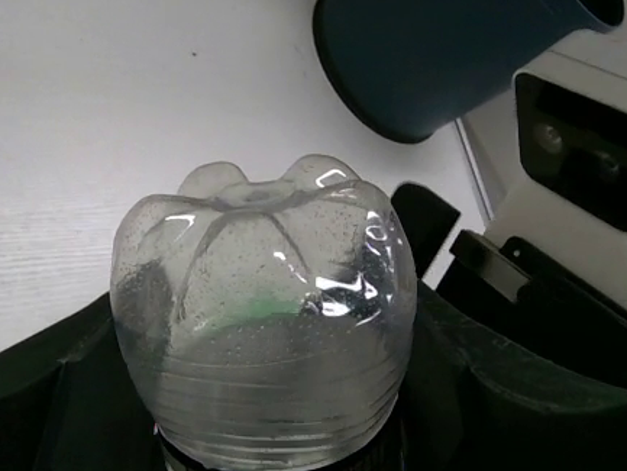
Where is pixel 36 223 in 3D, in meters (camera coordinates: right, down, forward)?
(-0.199, -0.008, 0.401)

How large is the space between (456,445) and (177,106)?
0.48 m

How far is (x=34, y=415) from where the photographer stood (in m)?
0.07

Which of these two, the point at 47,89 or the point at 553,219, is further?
the point at 47,89

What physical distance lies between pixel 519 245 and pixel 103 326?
130mm

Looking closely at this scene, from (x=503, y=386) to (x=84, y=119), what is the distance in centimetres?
44.4

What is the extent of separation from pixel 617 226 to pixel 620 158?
0.077ft

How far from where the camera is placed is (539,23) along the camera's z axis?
0.52 meters

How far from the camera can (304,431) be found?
0.10 m

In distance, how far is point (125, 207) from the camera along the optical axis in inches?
17.66

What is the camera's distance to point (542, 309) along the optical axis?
158 mm

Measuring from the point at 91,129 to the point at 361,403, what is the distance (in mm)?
412

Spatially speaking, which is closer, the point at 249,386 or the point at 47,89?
the point at 249,386

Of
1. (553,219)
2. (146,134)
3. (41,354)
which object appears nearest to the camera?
(41,354)

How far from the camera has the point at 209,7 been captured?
0.57 meters

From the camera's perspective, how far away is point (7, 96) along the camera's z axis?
0.41m

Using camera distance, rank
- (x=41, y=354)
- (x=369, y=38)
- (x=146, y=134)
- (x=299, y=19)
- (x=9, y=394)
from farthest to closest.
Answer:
1. (x=299, y=19)
2. (x=369, y=38)
3. (x=146, y=134)
4. (x=41, y=354)
5. (x=9, y=394)

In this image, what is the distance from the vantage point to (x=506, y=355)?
88mm

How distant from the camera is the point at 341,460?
101 mm

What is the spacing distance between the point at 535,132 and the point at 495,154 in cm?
72.2

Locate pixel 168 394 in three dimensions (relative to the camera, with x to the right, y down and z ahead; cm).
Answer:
(-2.5, 2.7, 9.7)

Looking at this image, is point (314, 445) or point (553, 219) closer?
point (314, 445)

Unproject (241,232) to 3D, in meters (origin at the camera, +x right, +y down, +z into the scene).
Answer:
(-0.012, -0.001, 0.097)
